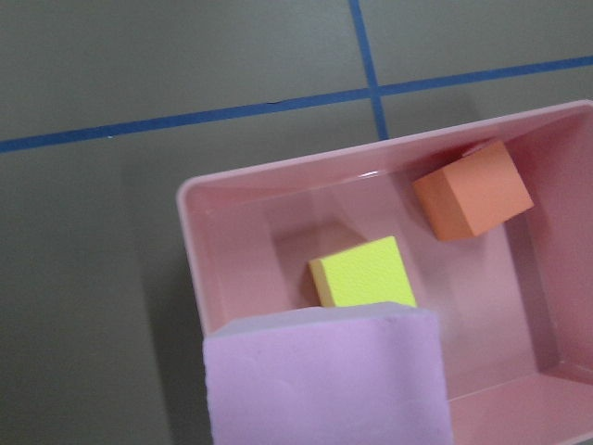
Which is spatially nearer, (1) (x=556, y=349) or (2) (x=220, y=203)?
(2) (x=220, y=203)

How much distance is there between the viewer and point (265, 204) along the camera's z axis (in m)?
0.384

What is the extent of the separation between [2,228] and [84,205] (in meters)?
0.068

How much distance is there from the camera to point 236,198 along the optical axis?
35.3cm

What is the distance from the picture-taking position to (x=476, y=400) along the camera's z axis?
15.20 inches

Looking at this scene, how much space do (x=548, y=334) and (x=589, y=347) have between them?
35 mm

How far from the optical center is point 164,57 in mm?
385

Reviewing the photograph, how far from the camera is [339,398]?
5.57 inches

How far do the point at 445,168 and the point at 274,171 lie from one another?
0.150m

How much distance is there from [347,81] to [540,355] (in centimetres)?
32.1

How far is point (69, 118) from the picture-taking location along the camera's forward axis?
1.213 feet

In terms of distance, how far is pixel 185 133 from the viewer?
1.257 ft

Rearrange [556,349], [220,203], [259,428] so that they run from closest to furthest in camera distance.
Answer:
[259,428] → [220,203] → [556,349]

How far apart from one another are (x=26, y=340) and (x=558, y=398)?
0.447m

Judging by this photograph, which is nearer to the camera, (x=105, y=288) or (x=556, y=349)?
(x=105, y=288)

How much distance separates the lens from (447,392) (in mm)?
395

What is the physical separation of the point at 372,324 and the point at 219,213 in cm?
25.6

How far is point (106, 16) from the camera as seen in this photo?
0.380 m

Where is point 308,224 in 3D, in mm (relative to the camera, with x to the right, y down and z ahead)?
(10, 0, 388)

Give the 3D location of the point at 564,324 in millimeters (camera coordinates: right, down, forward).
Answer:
(254, 95, 406)

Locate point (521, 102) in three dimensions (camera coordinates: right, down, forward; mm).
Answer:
(227, -123, 434)

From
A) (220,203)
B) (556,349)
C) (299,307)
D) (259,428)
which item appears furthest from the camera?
(556,349)

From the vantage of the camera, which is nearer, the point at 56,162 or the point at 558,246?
the point at 56,162
